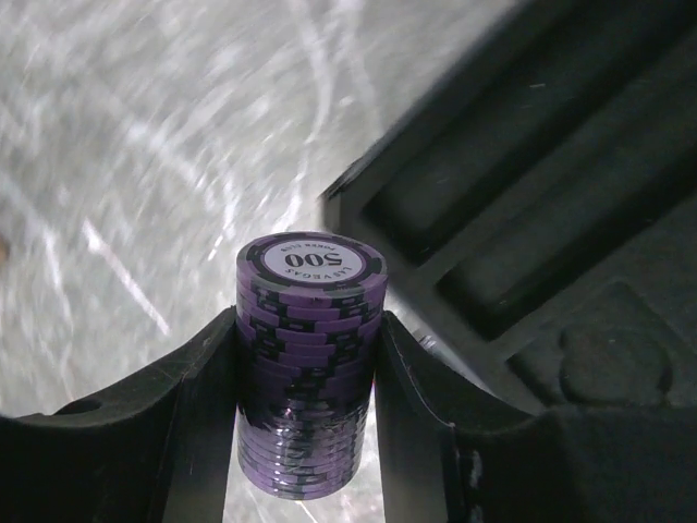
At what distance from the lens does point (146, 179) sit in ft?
1.000

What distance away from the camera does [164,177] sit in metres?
0.302

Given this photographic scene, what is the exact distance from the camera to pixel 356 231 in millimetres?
233

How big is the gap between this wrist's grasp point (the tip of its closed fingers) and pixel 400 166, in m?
0.103

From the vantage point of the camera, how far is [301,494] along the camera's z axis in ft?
0.434

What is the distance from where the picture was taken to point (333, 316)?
0.368 feet

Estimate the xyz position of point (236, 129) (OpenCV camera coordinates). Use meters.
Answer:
(-0.068, -0.080, 0.283)

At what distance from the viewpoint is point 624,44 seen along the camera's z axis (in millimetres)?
207

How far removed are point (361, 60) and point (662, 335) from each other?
0.206m

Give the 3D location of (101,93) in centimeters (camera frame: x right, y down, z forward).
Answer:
(-15.8, -10.7, 29.2)

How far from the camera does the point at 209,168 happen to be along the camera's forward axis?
29.4 centimetres

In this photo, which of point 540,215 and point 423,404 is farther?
point 540,215

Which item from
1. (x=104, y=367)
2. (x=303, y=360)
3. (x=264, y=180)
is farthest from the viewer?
(x=104, y=367)

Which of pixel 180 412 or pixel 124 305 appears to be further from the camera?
pixel 124 305

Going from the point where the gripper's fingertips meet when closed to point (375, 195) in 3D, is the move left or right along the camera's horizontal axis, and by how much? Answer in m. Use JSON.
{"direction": "right", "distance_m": 0.025}

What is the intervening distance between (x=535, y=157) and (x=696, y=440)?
0.213 m

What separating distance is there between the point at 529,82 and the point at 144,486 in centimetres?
22.1

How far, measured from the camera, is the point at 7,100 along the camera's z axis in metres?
0.306

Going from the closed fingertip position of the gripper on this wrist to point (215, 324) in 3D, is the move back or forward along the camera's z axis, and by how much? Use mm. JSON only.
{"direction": "back", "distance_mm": 24}

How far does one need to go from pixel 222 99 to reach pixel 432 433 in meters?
0.260

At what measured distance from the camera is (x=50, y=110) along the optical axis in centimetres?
30.2

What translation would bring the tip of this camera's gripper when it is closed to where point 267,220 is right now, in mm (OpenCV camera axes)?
(-39, -44, 149)

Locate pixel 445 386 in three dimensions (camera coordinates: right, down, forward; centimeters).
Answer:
(1.8, 2.3, 8.7)

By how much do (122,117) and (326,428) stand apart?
25.8 centimetres

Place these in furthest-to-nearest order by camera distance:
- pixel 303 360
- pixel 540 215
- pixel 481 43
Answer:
pixel 540 215, pixel 481 43, pixel 303 360

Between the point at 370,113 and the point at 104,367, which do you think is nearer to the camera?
the point at 370,113

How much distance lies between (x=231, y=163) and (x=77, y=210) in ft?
0.407
